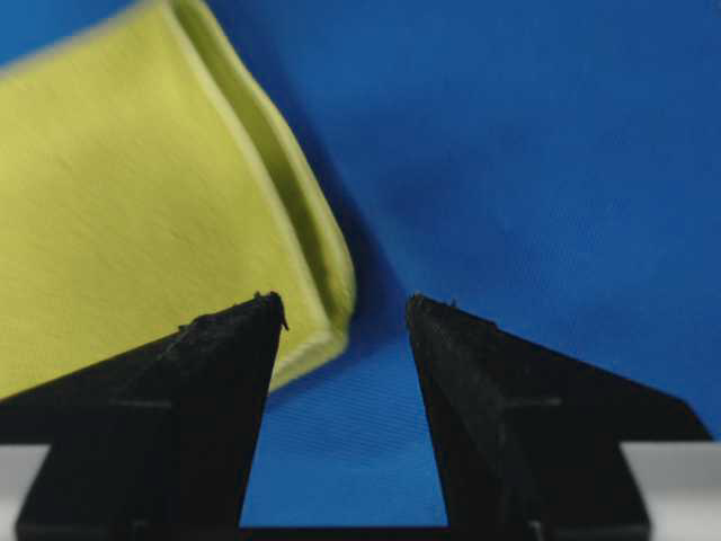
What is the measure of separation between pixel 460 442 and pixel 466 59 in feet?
0.587

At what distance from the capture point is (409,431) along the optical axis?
9.26 inches

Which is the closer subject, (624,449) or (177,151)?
(624,449)

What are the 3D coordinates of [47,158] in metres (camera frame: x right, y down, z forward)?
(-0.106, -0.042, 0.252)

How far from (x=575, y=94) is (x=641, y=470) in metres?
0.210

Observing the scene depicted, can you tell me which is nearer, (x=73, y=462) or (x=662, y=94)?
(x=73, y=462)

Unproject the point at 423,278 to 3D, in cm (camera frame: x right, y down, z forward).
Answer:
(2.2, -0.1, 24.6)

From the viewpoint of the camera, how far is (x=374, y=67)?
263 millimetres

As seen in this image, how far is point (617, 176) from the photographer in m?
0.254

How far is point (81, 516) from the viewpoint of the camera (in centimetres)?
7.6

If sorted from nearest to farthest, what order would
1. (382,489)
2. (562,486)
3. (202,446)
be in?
(562,486), (202,446), (382,489)

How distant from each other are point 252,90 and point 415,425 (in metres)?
0.122

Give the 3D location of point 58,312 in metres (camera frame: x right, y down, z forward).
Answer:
(-0.098, 0.010, 0.241)

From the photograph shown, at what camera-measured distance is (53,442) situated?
0.257 ft

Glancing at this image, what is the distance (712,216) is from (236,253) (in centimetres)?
16.3

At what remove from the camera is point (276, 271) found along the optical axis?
241mm

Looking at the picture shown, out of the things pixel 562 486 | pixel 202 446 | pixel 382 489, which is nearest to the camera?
pixel 562 486

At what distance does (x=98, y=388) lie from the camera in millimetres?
93

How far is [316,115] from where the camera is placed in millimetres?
259

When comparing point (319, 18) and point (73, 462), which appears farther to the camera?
point (319, 18)

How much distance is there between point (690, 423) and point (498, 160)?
18.5 cm

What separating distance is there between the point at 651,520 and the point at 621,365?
0.567 feet

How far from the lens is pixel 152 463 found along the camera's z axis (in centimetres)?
8.2
